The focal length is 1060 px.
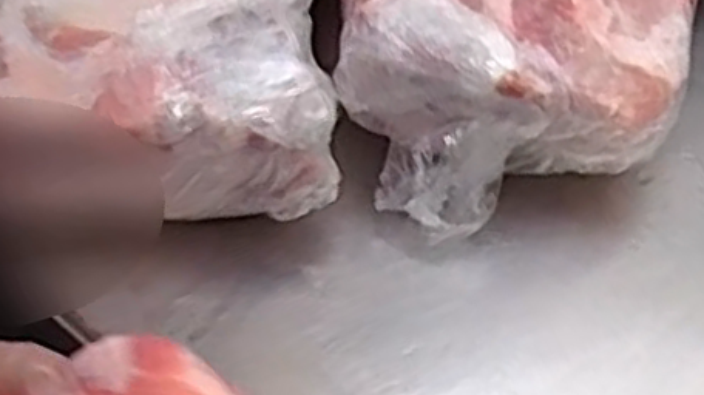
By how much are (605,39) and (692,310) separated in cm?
19.5

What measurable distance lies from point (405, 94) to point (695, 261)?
0.239 meters

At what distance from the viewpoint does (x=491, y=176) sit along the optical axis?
73.2 cm

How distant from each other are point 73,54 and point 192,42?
0.076m

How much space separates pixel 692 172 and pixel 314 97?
0.311 metres

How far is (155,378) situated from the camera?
43.9 centimetres

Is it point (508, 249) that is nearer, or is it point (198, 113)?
point (198, 113)

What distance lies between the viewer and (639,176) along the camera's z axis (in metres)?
0.798

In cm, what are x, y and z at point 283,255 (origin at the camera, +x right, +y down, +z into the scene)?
(-4.9, 4.2, 75.8)

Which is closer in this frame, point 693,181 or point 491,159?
point 491,159

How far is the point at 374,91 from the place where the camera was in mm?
716

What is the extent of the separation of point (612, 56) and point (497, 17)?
0.082 m

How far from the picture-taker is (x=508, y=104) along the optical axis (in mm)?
700

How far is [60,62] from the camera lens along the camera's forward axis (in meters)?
0.671

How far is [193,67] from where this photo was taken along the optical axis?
2.226 feet

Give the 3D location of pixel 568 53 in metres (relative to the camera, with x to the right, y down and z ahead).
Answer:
(0.146, -0.097, 0.723)

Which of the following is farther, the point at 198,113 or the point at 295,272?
the point at 295,272

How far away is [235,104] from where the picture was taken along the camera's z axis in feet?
2.175

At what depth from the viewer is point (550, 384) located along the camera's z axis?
2.239ft

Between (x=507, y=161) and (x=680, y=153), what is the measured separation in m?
0.157

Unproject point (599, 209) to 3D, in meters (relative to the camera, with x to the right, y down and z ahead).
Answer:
(0.180, 0.009, 0.776)
